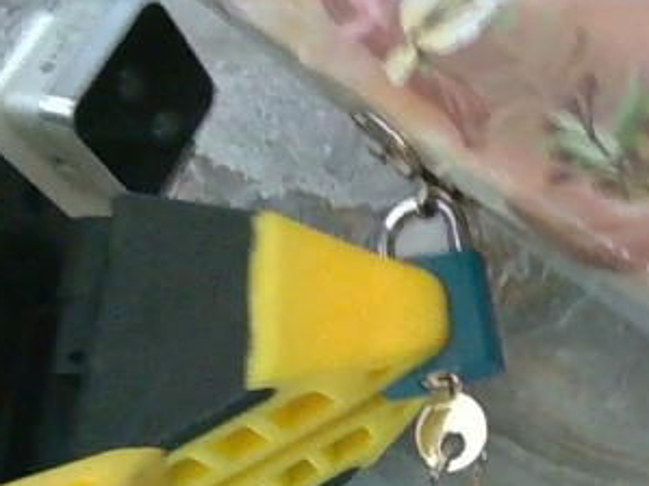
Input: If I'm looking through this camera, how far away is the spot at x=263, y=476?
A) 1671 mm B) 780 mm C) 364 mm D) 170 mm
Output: D
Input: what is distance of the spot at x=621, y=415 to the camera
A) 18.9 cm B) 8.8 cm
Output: A
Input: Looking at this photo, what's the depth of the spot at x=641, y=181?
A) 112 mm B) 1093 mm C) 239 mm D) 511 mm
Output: A
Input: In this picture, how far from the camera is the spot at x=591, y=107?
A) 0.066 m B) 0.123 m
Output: B
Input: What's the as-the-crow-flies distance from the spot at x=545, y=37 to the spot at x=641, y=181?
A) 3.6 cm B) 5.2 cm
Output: A
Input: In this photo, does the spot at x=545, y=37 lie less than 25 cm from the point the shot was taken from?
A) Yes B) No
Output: A
